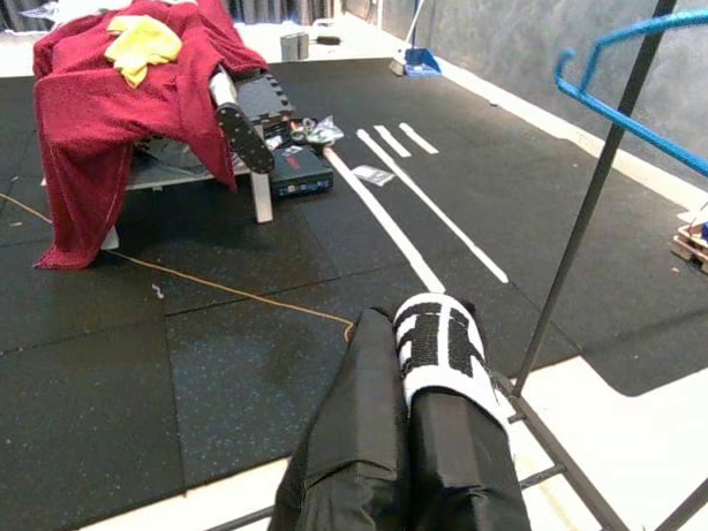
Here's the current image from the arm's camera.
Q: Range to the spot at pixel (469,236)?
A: The estimated depth of the spot at pixel (469,236) from the camera is 144.0cm.
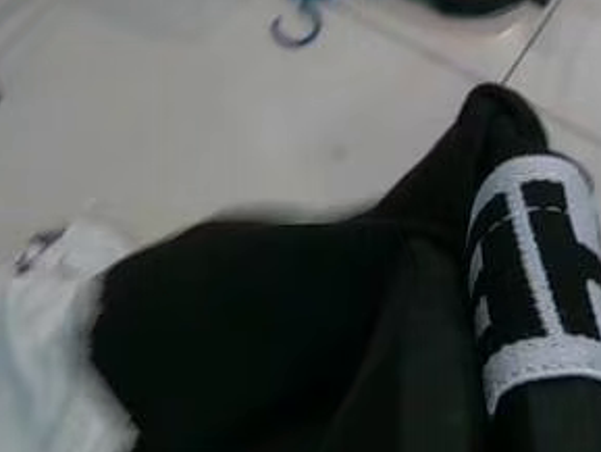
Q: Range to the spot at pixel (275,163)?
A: The estimated depth of the spot at pixel (275,163) from the camera is 89.9cm.
